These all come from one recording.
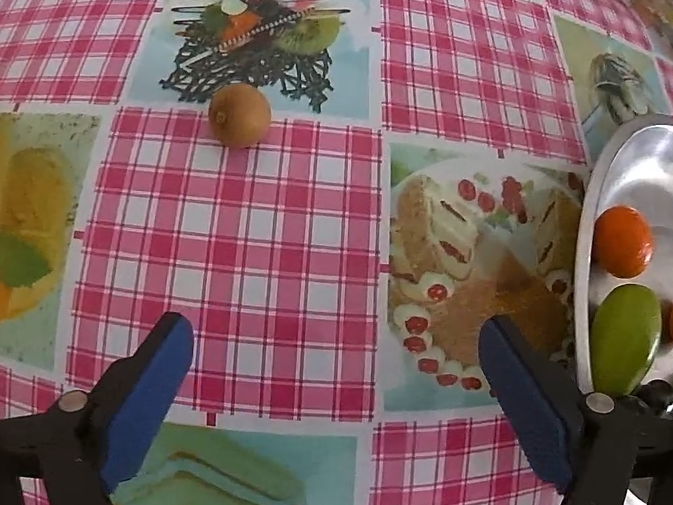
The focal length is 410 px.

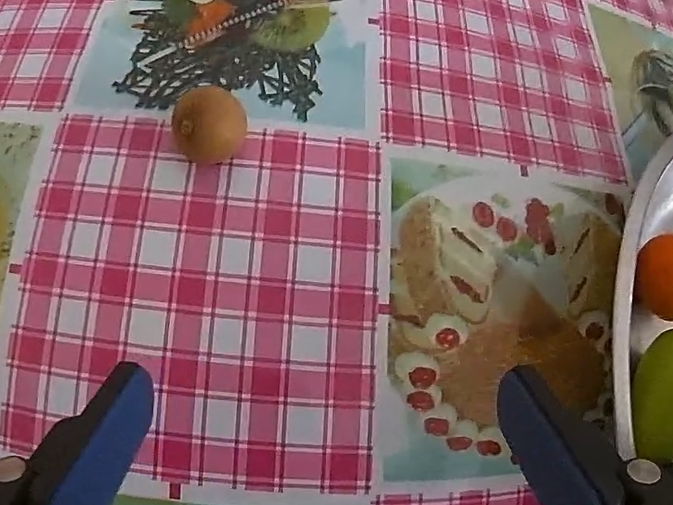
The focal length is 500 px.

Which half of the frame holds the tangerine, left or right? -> Right
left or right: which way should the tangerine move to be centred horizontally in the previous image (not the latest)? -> Left
